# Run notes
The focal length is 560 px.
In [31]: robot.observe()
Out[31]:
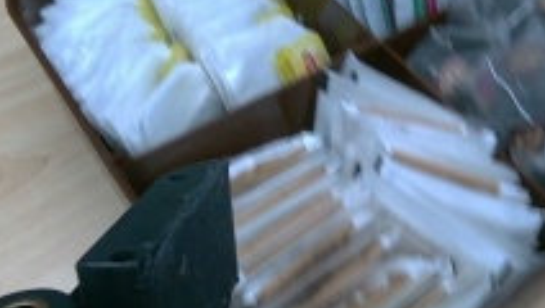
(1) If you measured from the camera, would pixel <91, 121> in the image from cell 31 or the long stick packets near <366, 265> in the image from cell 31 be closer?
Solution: the long stick packets near <366, 265> in the image from cell 31
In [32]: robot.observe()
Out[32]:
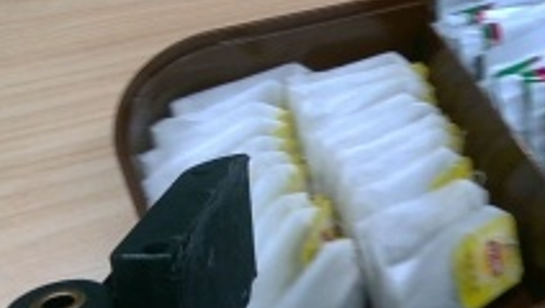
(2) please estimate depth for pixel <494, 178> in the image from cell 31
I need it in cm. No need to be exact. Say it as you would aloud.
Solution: twenty centimetres
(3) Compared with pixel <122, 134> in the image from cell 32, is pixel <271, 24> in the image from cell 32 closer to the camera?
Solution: no
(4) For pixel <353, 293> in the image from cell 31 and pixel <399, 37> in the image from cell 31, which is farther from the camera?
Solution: pixel <399, 37> in the image from cell 31
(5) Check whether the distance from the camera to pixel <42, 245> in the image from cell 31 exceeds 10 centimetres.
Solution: yes
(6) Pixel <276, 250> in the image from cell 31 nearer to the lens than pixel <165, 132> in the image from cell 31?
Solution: yes
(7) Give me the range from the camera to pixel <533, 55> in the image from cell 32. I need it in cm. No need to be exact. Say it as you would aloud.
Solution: twenty-one centimetres
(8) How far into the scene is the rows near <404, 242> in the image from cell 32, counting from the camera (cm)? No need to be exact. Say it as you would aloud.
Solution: eighteen centimetres
